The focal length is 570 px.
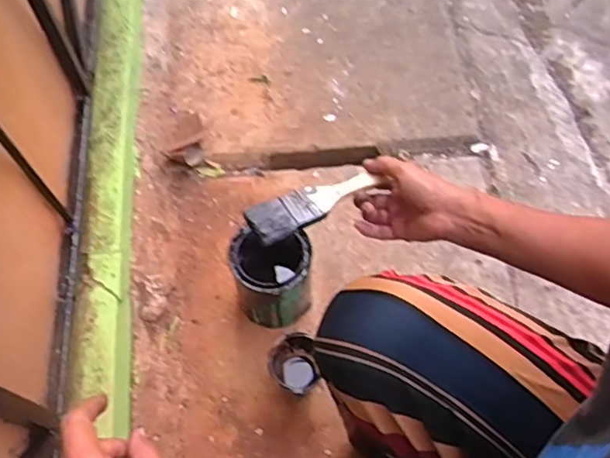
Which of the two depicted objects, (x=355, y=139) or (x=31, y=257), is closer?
(x=31, y=257)

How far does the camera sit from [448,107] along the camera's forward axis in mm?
913

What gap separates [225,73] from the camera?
0.944 m

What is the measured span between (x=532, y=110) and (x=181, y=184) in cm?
57.3

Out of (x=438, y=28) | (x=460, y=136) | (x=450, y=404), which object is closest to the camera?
(x=450, y=404)

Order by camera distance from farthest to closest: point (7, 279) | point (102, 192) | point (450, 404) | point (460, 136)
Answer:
point (460, 136)
point (102, 192)
point (7, 279)
point (450, 404)

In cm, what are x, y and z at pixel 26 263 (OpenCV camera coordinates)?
(-28.1, 3.5, 56.0)

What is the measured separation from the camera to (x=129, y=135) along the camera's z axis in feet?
2.699

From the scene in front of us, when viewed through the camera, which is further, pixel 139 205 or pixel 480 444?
pixel 139 205

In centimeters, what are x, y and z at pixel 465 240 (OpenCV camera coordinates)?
(14.4, 1.2, 52.7)

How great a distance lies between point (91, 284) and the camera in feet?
2.289

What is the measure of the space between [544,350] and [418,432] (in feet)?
0.383

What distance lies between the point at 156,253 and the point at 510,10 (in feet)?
2.639

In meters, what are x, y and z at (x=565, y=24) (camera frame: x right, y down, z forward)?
(0.480, -0.376, 1.123)

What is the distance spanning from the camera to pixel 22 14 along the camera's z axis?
2.023ft

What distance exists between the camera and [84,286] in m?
0.695

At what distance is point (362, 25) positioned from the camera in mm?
993

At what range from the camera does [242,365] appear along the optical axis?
0.732m

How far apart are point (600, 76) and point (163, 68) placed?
0.761 m

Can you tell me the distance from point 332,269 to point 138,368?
0.954ft

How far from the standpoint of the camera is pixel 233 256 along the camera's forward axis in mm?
674

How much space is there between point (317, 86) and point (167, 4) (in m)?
0.307

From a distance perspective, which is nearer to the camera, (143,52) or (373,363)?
(373,363)
